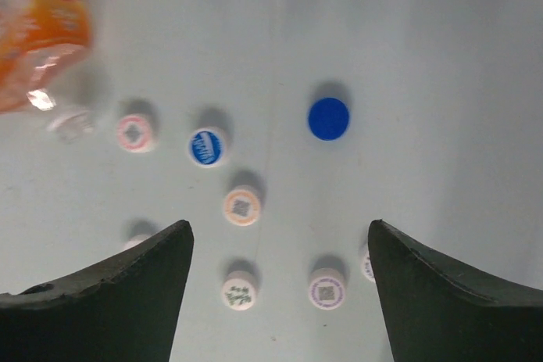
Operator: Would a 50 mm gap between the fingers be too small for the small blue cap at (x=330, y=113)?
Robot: No
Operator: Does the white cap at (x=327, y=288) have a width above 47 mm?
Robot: No
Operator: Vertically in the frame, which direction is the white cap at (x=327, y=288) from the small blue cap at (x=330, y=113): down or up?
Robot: Down
